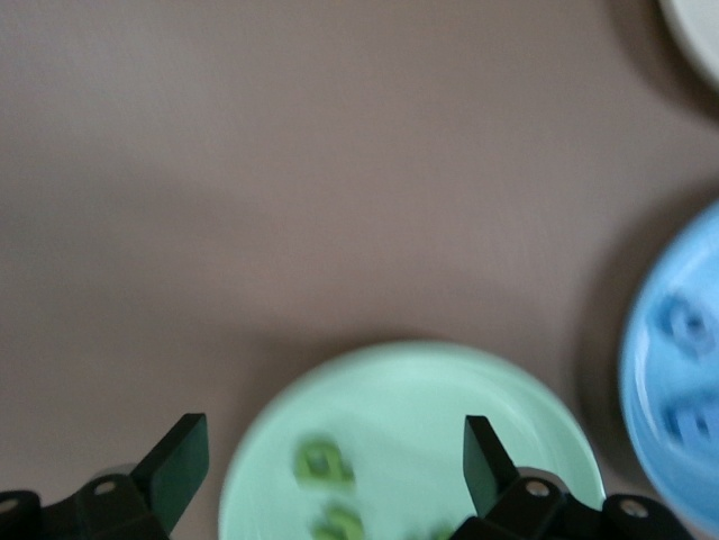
Q1. What's the depth of the surface at 102,340 in this frame?
A1. 0.233 meters

Q2. Roughly how far is the surface at 102,340 from the surface at 376,458 in the actual scene?
A2. 0.162 meters

Q3. Find the depth of the surface at 602,349.
A3. 0.241 meters

Q4. Let me check the distance from the surface at 364,162 to the surface at 493,201.
A4. 0.071 meters

Q5. Could you work out the distance between the surface at 196,164 and the surface at 602,349?
A5. 0.241 meters

Q6. For this image, determine the depth of the surface at 338,426.
A6. 0.234 meters

Q7. How far does the camera sit from the surface at 493,201?
A7. 0.230 meters

